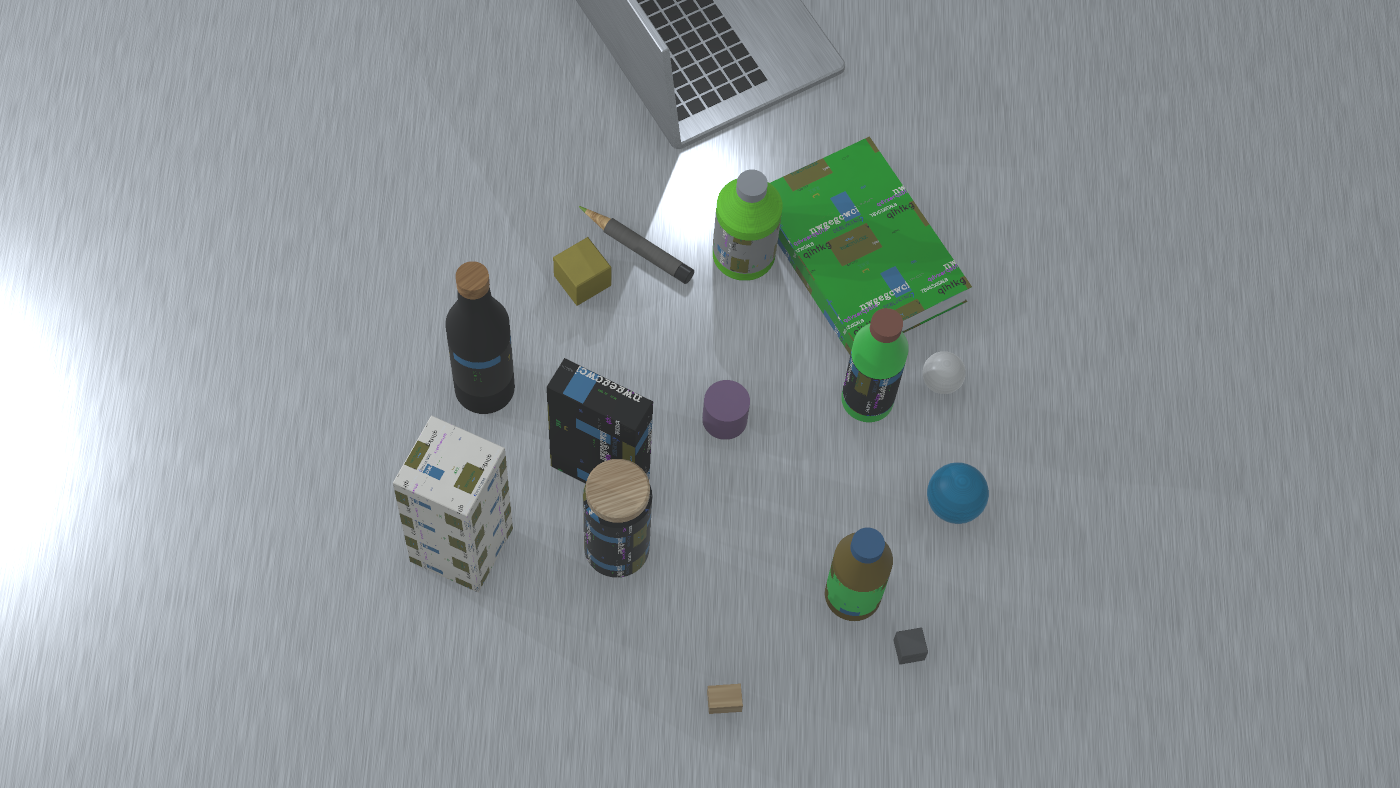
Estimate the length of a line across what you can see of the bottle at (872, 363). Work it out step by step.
True span ≈ 5.1 cm
Edge pixels: (850, 358), (902, 371)
Span in the image = sqrt((902 - 850)^2 + (371 - 358)^2) = 54 px
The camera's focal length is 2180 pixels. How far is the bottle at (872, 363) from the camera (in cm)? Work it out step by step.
Depth = focal length * true span / span in the image = 2180 * 5.1 / 54 = 205.9 cm
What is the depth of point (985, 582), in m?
2.102
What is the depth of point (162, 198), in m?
2.247
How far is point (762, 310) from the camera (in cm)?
221.9
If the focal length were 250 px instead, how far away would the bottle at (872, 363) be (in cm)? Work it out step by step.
Depth = focal length * true span / span in the image = 250 * 5.1 / 54 = 23.6 cm
